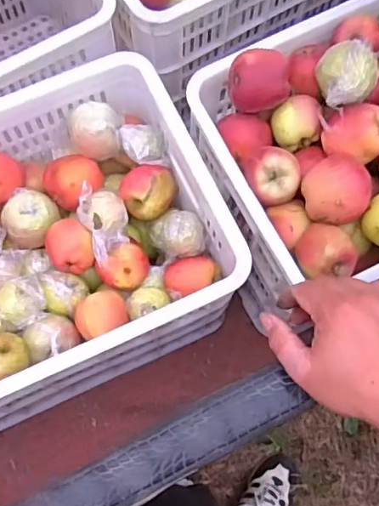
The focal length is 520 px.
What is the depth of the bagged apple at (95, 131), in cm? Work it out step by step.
Endpoints: (95, 101), (95, 160)
Physical size ≈ 8.2 cm
Size in pixels = 160 - 101 = 59 px
Depth = focal length × physical size / size in pixels = 520 × 8.2 / 59 = 72.3 cm
